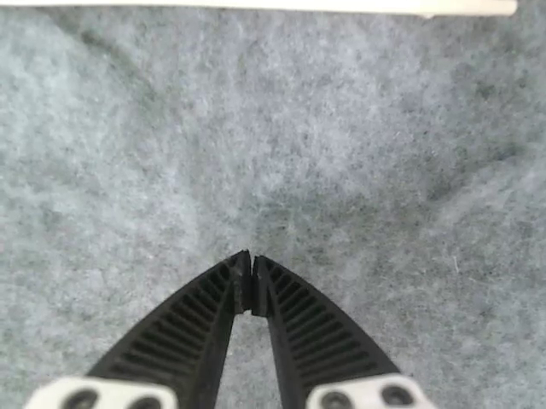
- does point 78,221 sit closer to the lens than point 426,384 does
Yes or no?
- yes
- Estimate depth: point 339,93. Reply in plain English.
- Approximately 11.6 centimeters.
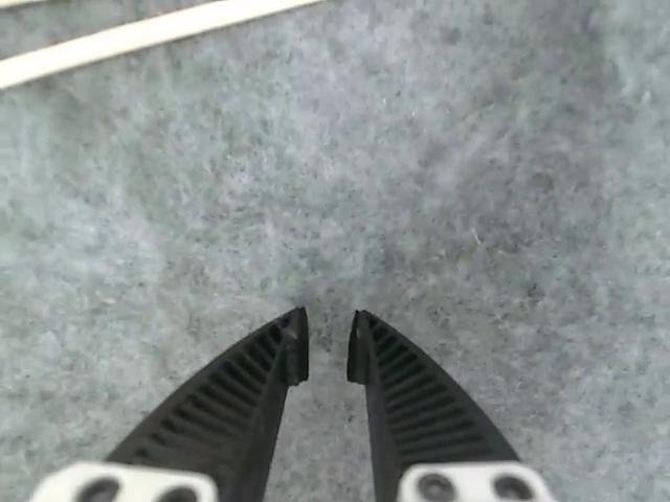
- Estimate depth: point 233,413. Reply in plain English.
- Approximately 9.0 centimeters.
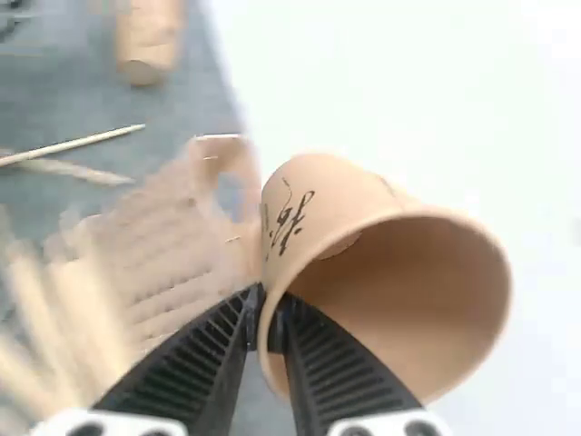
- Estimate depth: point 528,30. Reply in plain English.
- Approximately 41.8 centimeters.
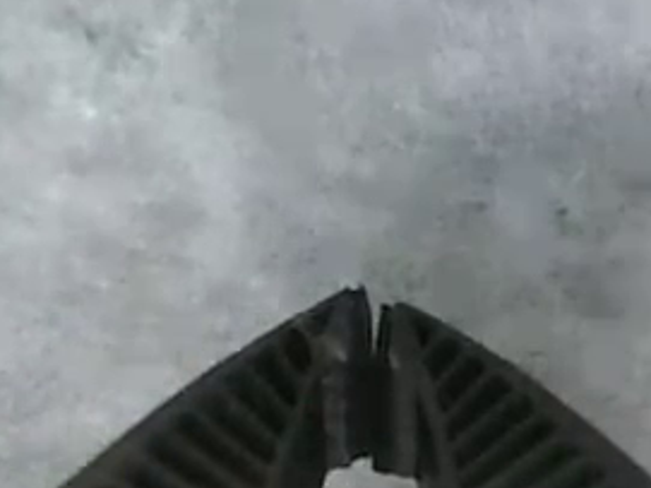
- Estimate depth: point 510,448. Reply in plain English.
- Approximately 10.2 centimeters.
